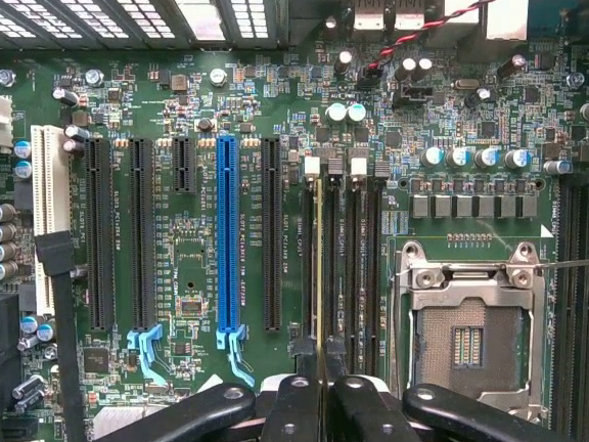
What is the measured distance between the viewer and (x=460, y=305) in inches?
7.65

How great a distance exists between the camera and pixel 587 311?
0.197 meters

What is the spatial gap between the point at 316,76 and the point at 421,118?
54 mm

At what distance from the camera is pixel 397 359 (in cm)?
19.6

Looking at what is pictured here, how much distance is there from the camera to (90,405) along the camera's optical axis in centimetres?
20.0

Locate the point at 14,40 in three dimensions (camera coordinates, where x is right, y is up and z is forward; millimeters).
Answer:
(-126, 81, 178)

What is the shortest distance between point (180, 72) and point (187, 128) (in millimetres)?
27

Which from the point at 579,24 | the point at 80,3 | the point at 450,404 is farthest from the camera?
the point at 579,24

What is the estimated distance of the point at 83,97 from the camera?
190 mm

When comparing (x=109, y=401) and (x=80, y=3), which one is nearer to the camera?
(x=80, y=3)

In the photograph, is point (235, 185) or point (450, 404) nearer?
point (450, 404)

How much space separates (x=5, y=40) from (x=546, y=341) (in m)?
0.292

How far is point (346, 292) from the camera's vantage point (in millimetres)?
195

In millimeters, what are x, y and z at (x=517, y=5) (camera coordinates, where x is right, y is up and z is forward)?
(91, 88, 161)

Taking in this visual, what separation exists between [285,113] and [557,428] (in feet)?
0.675

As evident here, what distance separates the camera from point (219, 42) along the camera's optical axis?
18.3 centimetres

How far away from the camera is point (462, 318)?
0.640 ft

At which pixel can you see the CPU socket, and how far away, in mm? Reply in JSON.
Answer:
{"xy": [467, 339], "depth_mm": 196}

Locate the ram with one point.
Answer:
(320, 273)
